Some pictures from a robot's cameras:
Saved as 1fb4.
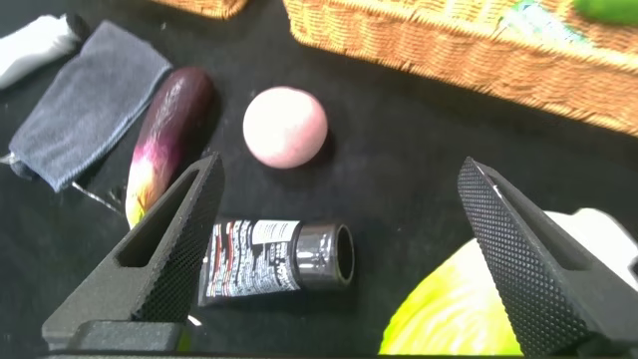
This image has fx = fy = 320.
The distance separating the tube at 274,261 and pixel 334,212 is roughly 6.6 centimeters.
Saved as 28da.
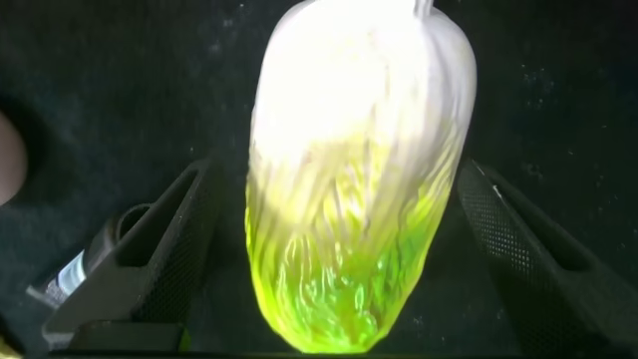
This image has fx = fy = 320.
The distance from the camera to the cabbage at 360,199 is 11.1 centimeters.
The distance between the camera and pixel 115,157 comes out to 17.9 centimeters.
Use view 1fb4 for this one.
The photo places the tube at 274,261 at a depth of 22.6 centimeters.
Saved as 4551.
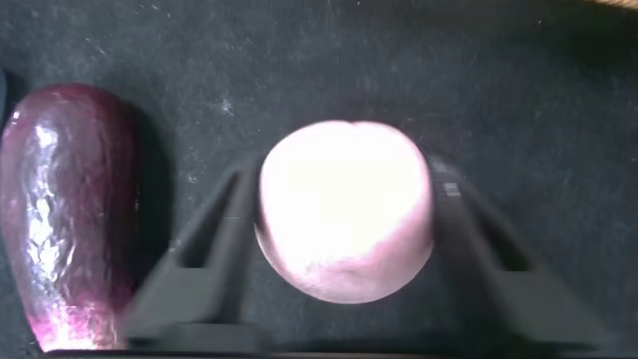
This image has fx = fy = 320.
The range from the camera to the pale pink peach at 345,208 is 9.7 centimeters.
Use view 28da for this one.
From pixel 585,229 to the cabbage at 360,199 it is 15.0 centimeters.
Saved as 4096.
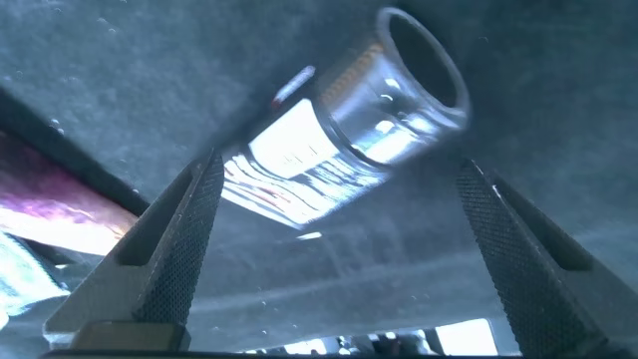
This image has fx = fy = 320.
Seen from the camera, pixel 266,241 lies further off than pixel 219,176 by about 9.8 centimeters.
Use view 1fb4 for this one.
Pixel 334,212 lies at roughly 26.5 centimeters from the camera.
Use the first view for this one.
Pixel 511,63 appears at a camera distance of 22.4 centimeters.
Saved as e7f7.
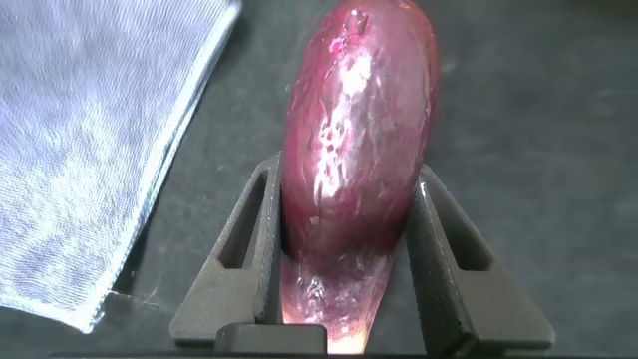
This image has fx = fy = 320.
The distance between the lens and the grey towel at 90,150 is 14.2 centimeters.
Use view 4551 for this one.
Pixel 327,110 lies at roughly 13.6 centimeters from the camera.
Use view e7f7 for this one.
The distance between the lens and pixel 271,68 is 15.1 centimeters.
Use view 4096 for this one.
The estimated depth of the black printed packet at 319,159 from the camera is 11.3 centimeters.
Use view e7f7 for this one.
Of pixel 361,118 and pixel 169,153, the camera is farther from pixel 169,153.
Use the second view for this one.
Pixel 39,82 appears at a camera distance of 16.5 centimeters.
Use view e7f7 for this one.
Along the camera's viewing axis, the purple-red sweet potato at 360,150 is 8.8 centimeters out.
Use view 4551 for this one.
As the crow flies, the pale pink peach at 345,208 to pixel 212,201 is 4.1 centimeters.
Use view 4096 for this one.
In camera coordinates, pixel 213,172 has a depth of 11.5 centimeters.
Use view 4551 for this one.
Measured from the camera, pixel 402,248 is 9.9 centimeters away.
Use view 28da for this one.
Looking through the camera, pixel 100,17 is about 15.0 centimeters away.
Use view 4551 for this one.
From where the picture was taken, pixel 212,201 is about 10.0 centimeters away.
